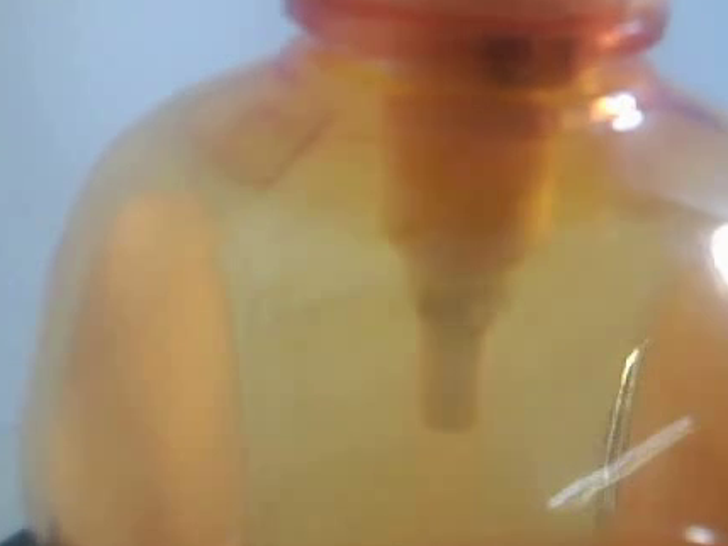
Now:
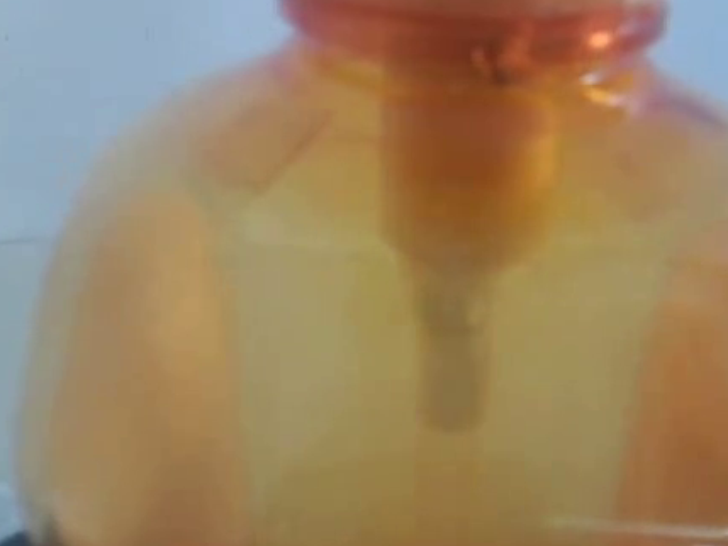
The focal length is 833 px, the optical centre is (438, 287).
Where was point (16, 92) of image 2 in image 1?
out of view
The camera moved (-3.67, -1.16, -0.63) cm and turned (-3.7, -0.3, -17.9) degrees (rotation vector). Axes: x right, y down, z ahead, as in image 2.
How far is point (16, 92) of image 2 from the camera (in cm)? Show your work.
In image 1: out of view, so can't triangulate
Estimated depth ≈ 42.7 cm
